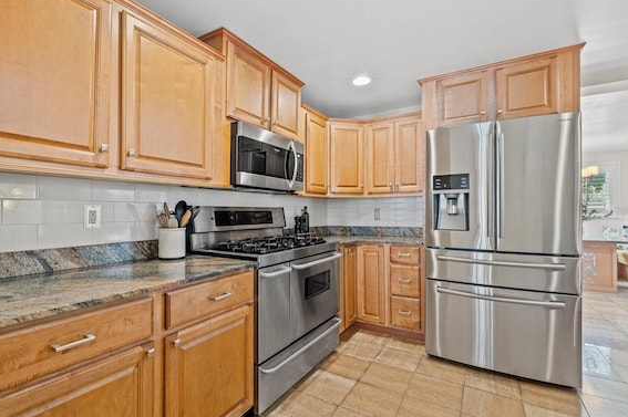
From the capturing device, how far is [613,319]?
360 cm

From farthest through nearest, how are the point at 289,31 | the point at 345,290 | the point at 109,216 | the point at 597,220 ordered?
the point at 597,220, the point at 345,290, the point at 289,31, the point at 109,216

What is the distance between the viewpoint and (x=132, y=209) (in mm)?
1807

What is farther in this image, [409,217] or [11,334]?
[409,217]

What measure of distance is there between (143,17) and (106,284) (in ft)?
4.23

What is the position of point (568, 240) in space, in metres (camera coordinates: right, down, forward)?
(1.66, 0.21, 2.14)

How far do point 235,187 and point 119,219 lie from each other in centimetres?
73

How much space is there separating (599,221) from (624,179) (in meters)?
0.94

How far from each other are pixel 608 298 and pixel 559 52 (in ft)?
12.6

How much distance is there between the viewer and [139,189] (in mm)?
1851

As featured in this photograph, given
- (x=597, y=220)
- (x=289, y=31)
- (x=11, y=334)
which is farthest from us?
(x=597, y=220)

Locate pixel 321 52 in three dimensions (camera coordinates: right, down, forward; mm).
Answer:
(51, -1135, 2325)

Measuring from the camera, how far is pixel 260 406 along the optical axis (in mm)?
1776

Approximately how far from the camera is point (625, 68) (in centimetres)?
260

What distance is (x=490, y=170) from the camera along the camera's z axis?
2.34 meters

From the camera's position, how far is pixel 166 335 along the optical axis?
129 cm

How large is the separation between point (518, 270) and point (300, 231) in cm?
186

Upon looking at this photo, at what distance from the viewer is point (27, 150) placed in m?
1.14

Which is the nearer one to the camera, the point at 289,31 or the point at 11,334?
the point at 11,334

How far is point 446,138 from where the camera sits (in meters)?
2.51

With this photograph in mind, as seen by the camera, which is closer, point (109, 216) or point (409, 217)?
point (109, 216)

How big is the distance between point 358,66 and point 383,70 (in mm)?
226

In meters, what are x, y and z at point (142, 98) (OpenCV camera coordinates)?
(-0.85, -0.54, 1.54)
